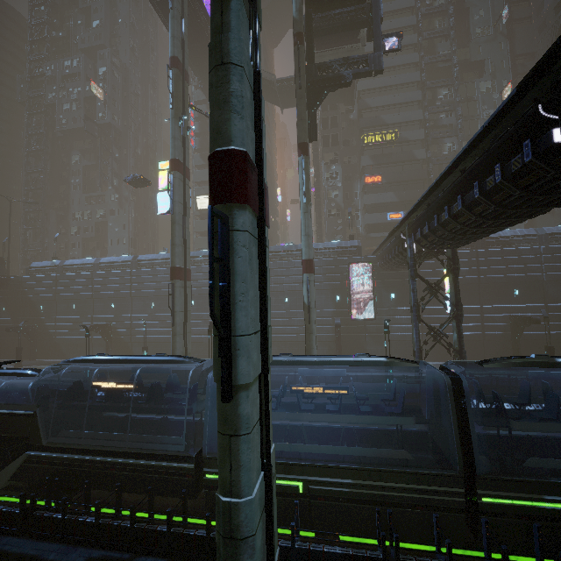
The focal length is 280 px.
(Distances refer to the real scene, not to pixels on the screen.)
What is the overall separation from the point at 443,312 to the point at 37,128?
80449 mm

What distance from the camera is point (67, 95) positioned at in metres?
55.8

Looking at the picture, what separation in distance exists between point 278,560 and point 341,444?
14.3ft

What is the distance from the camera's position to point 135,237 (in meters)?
56.6

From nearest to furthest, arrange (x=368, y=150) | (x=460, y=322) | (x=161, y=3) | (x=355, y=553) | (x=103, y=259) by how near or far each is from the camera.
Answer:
(x=355, y=553) < (x=460, y=322) < (x=161, y=3) < (x=103, y=259) < (x=368, y=150)

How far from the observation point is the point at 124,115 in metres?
56.4

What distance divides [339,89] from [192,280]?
116 ft

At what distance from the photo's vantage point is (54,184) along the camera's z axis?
189 feet

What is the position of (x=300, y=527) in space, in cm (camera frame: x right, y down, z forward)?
(63, 792, 900)

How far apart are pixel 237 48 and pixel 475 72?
191ft

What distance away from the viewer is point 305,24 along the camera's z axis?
23344 mm

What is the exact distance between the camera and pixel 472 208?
36.2 feet

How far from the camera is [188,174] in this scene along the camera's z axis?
24953 millimetres

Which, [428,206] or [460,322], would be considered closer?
[428,206]

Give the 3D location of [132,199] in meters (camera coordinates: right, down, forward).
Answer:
(-29.77, -16.34, 56.53)

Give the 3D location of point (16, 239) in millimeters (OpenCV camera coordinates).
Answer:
(-65011, -10027, 69000)

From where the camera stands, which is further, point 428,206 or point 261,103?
point 428,206

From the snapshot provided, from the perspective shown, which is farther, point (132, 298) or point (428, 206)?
point (132, 298)

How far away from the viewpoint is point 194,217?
53.8m

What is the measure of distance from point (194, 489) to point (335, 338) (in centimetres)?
2469

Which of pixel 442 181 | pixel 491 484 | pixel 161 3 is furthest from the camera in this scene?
pixel 161 3

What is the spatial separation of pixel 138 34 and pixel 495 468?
86841 mm

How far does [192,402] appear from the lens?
10.4 m
